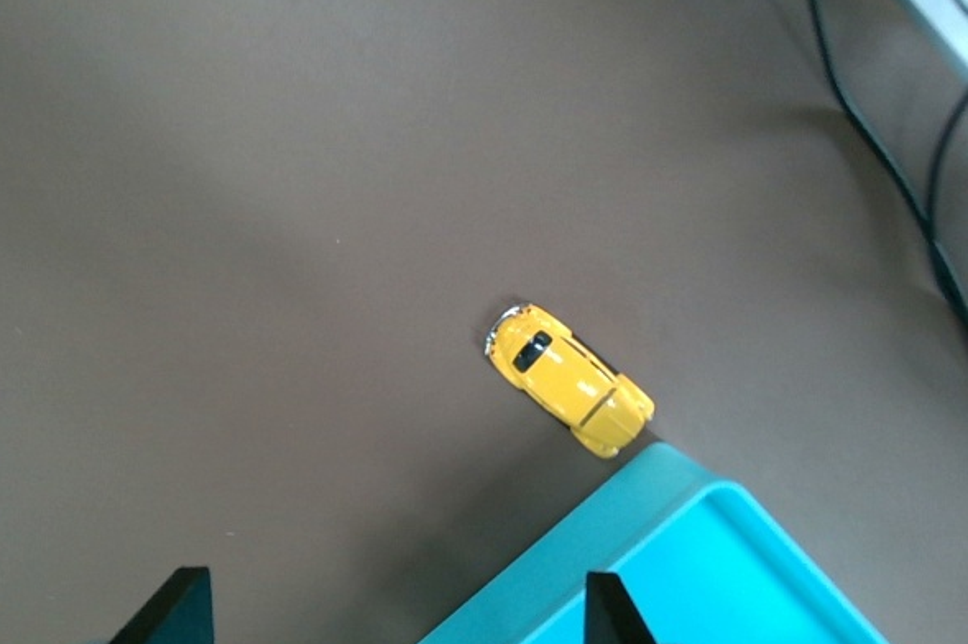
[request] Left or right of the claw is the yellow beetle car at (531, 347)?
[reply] right
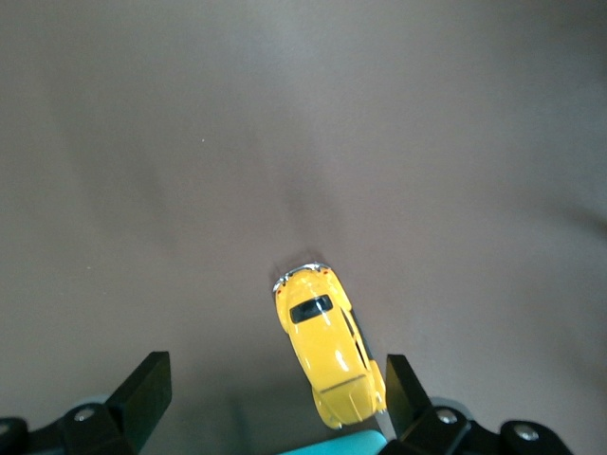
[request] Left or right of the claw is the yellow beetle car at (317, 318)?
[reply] right
